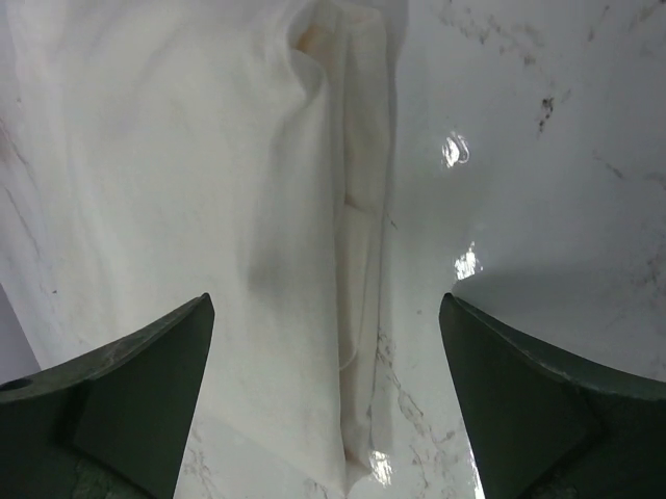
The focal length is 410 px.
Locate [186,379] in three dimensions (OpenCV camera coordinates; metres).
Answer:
(-0.044, 0.039, 0.122)

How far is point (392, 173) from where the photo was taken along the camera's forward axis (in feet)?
0.48

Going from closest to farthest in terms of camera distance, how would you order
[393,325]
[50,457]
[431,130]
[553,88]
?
[50,457] → [553,88] → [431,130] → [393,325]

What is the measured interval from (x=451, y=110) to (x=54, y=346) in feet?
2.13

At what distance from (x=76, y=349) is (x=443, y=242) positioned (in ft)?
1.74

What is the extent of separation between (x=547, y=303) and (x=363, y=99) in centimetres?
9.2

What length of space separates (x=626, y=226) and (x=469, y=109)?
2.13 inches

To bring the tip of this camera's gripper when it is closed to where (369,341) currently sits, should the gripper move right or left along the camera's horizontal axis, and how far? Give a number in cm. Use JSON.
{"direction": "right", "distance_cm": 1.9}

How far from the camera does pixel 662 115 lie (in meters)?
0.10

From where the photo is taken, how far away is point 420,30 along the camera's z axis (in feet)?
0.40

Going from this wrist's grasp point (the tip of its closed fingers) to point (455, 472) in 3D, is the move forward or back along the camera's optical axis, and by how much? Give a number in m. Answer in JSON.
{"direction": "forward", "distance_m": 0.031}

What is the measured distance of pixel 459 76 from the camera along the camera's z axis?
0.397 ft

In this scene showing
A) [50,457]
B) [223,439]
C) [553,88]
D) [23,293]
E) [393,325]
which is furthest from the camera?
[23,293]

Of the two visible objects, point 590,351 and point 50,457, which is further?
point 590,351

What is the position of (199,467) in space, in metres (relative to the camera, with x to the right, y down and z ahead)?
(-0.126, 0.207, 0.384)

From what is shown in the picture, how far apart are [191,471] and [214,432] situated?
0.11 m

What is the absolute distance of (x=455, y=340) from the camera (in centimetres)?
13.4

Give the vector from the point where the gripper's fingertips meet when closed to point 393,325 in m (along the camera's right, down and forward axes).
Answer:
(0.028, 0.011, 0.023)

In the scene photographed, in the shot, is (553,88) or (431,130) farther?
(431,130)

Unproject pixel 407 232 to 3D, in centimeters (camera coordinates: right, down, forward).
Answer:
(2.8, -0.7, 15.1)

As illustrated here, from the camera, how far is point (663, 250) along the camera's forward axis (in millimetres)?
105

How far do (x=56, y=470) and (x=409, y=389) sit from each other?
14.0cm

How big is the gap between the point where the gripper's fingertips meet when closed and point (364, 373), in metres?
0.06

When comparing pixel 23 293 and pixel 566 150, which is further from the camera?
pixel 23 293

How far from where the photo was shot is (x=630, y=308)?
0.12 metres

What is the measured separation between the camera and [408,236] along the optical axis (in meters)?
0.15

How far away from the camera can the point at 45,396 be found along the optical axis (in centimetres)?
6.5
